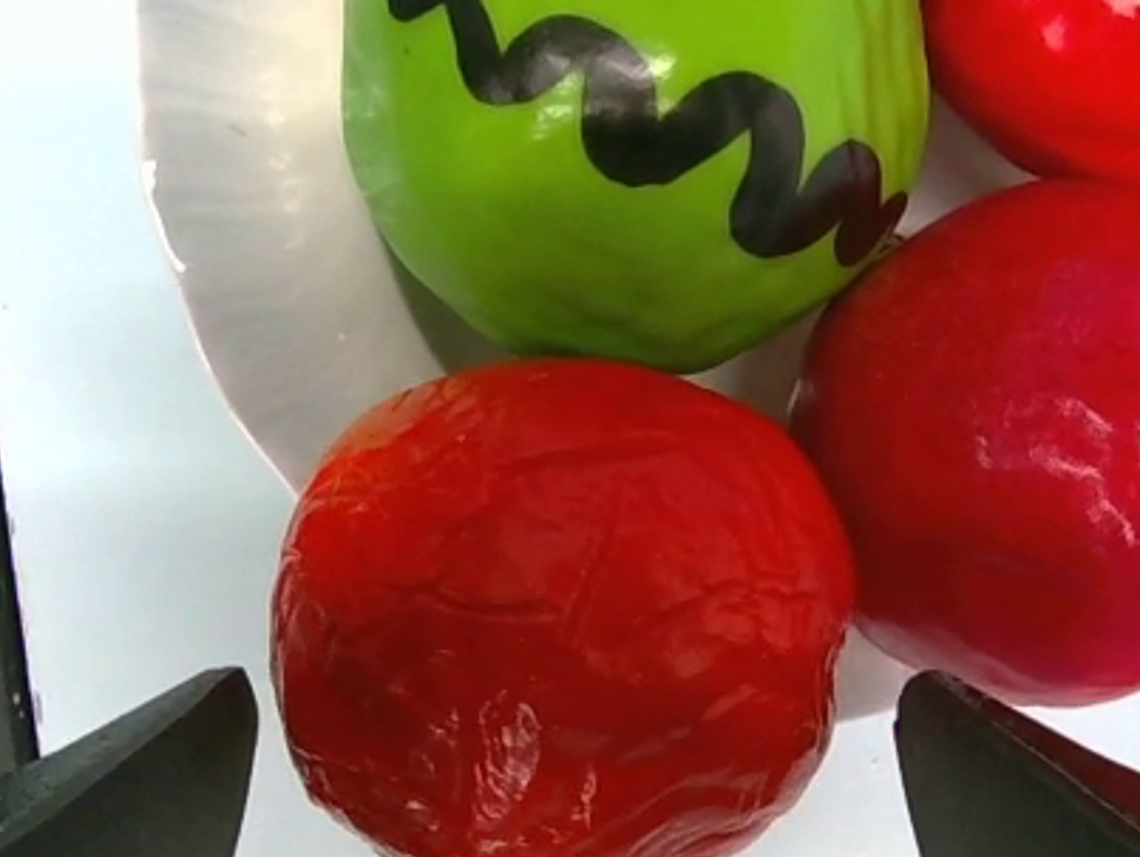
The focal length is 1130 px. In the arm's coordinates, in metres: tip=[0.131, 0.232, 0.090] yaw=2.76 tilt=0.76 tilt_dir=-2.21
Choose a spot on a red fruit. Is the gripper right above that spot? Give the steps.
Red fruit: pixel (557, 628)
Spot straight below the gripper: (564, 677)
Error right in the picture ≈ -0.007 m
Error up in the picture ≈ 0.012 m
Picture right, in the arm's axes = (cos(yaw), sin(yaw)) = (cos(2.76), sin(2.76)) = (-0.928, 0.372)
Picture up, in the arm's axes = (-sin(yaw), cos(yaw)) = (-0.372, -0.928)
Move = error right · picture right + error up · picture up = -0.007 · (-0.928, 0.372) + 0.012 · (-0.372, -0.928) = (0.002, -0.014) m
Target = tip + move = (0.131, 0.232) + (0.002, -0.014) = (0.133, 0.218) m
Length of the move = √(0.002² + (-0.014)²) = 0.014 m
Lined up (within 0.02 m)? 0.014 < 0.02, so yes
